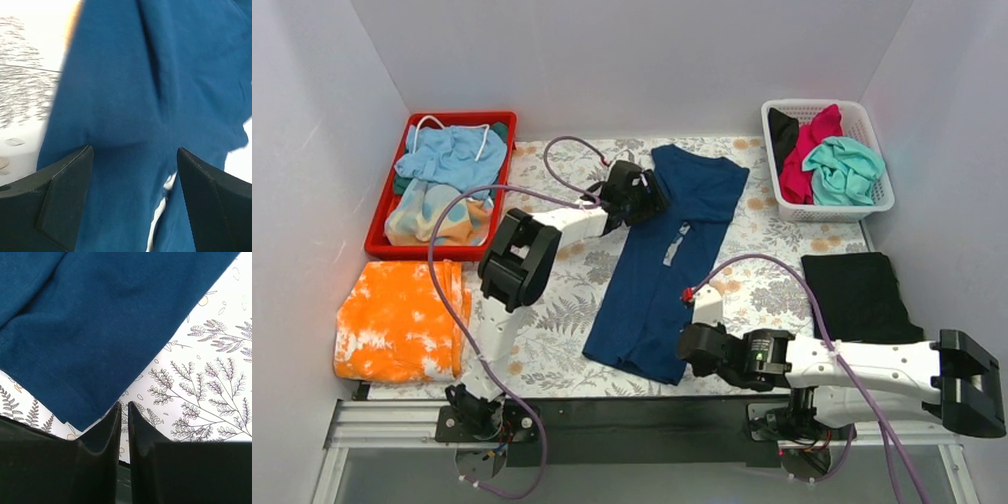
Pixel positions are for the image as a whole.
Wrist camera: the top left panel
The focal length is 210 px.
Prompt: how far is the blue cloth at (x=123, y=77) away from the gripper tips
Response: About 5.7 centimetres

